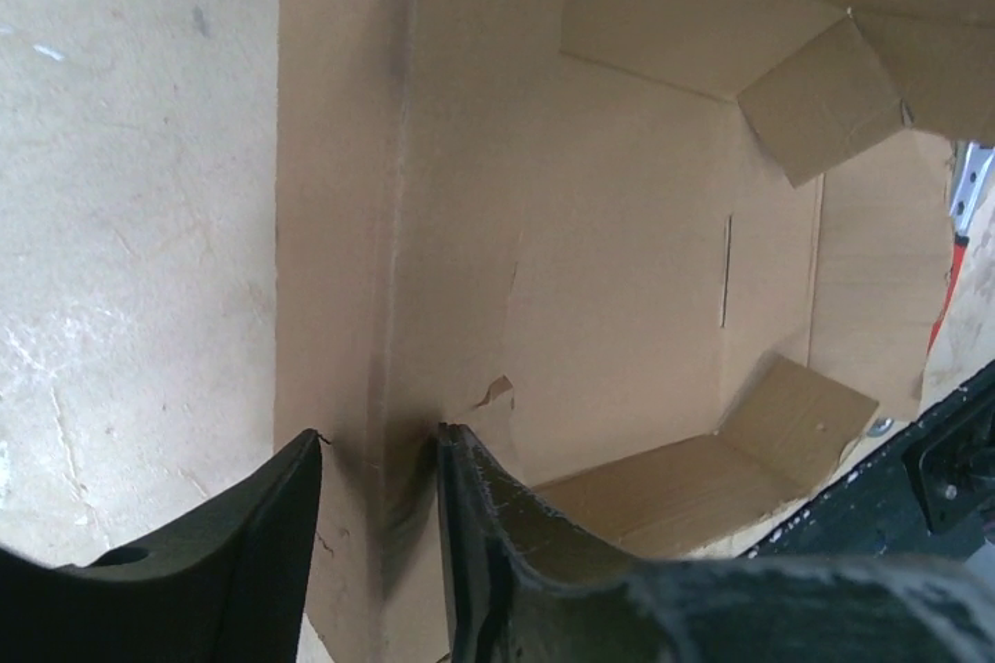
Input: Please find the distance between the box at (574, 234) and the gripper's fingertips. Report lengths in centimeters. No need to be exact.
Output: 14 cm
